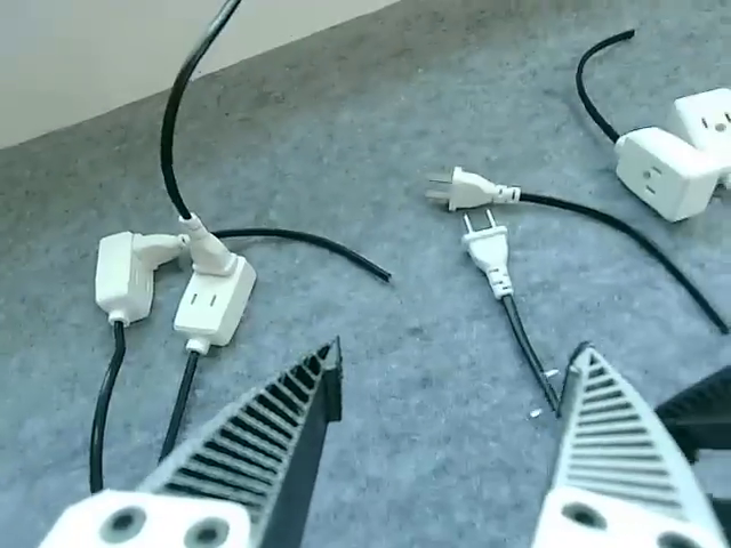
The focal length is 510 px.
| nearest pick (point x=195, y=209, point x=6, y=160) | Point x=195, y=209. |
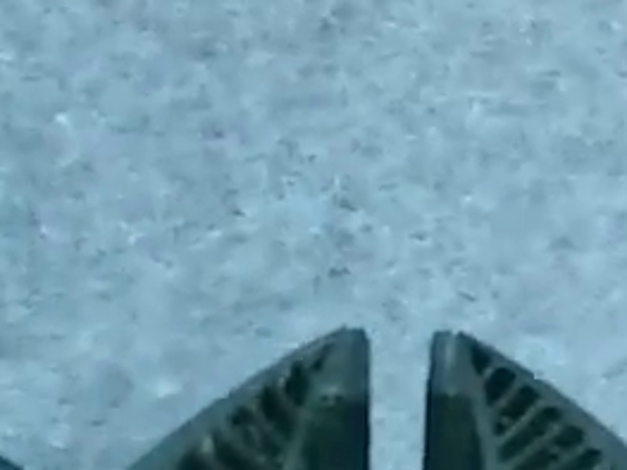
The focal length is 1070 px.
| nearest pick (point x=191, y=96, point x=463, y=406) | Point x=463, y=406. |
